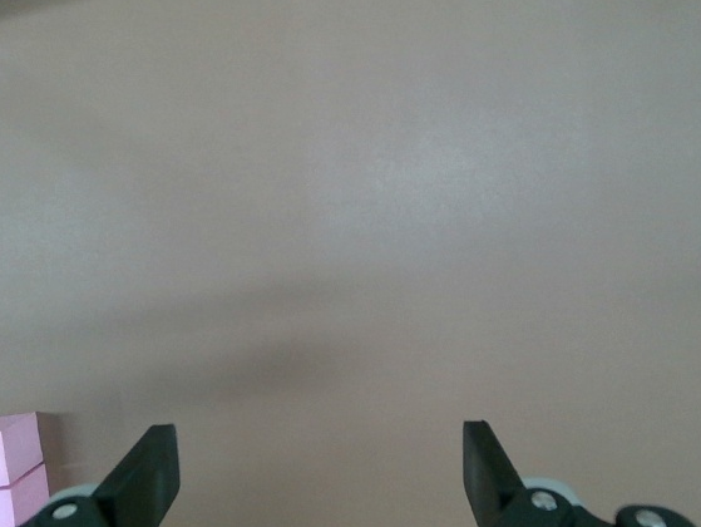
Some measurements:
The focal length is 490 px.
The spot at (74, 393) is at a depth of 23.8 inches.
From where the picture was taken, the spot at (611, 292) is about 22.7 inches away.
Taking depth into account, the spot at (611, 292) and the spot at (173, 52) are 23.4 inches apart.
